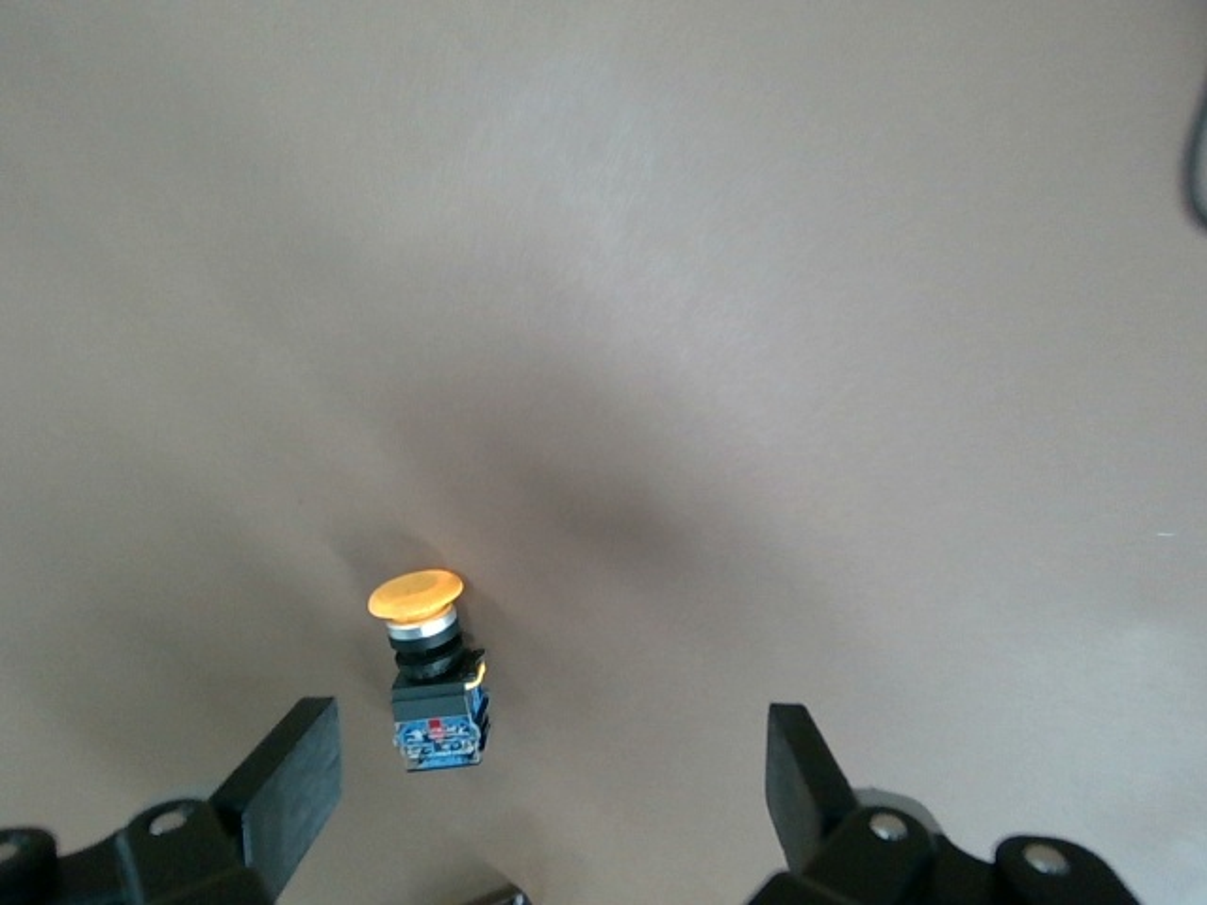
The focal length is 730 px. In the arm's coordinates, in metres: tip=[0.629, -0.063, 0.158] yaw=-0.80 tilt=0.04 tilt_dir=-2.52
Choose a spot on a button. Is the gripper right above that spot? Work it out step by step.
Button: pixel (430, 666)
Spot straight below the gripper: (581, 537)
Error right in the image ≈ -0.063 m
Error up in the image ≈ -0.049 m
Image right, in the arm's axes = (cos(yaw), sin(yaw)) = (cos(-0.80), sin(-0.80)) = (0.697, -0.717)
Image up, in the arm's axes = (-sin(yaw), cos(yaw)) = (0.717, 0.697)
Move = error right × image right + error up × image up = -0.063 × (0.697, -0.717) + (-0.049) × (0.717, 0.697) = (-0.079, 0.011) m
Goal = tip + move = (0.629, -0.063) + (-0.079, 0.011) = (0.550, -0.052) m
Length of the move = √((-0.079)² + 0.011²) = 0.080 m
Lined up (within 0.02 m)? 0.080 ≥ 0.02, so no
